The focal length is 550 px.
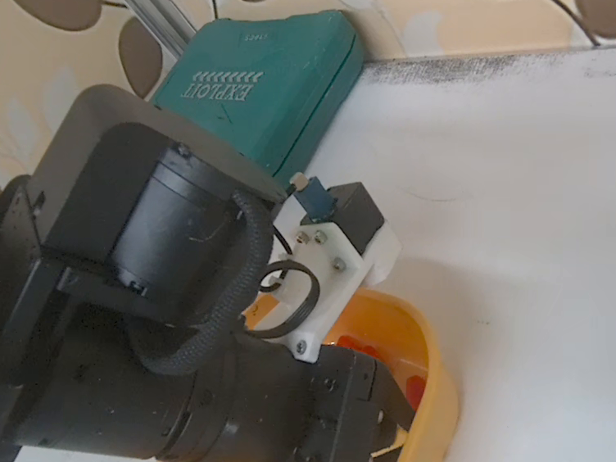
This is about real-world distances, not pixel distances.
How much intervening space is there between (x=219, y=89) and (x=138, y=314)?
0.443 m

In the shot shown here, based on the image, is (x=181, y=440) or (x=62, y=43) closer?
(x=181, y=440)

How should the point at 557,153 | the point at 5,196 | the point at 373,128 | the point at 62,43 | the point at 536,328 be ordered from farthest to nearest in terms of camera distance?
the point at 62,43 → the point at 373,128 → the point at 557,153 → the point at 536,328 → the point at 5,196

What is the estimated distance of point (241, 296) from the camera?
18.8cm

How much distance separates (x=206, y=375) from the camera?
0.734 feet

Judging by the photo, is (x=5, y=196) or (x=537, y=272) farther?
(x=537, y=272)

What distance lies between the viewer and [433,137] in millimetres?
472

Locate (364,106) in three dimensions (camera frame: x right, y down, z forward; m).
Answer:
(0.060, -0.112, 0.554)

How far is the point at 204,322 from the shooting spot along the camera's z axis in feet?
0.619

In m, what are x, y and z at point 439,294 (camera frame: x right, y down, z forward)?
(0.096, 0.043, 0.381)

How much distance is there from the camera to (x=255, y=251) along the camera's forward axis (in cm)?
18.2

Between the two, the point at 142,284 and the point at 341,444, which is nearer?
the point at 142,284

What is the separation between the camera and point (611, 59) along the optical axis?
408 millimetres

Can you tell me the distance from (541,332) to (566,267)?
0.045 meters

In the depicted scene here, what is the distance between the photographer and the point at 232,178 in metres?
0.175

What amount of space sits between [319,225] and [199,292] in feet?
0.262

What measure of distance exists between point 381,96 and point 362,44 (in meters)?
0.078

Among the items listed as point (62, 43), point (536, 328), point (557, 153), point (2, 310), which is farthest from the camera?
point (62, 43)

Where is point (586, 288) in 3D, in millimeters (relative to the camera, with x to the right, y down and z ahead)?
(175, 33, 319)

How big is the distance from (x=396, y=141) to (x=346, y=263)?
10.45 inches

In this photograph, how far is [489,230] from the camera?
386mm

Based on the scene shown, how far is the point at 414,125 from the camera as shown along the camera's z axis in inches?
19.47

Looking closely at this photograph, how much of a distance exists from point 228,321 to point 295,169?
0.354m
